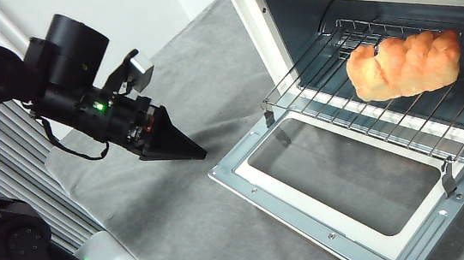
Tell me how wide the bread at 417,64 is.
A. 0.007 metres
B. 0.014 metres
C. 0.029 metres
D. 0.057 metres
D
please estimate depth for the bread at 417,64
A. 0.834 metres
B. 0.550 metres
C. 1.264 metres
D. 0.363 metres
D
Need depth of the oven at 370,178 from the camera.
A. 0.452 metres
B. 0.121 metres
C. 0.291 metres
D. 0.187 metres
A
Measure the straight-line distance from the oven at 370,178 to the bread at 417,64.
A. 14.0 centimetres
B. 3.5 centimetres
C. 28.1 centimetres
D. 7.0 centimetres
A
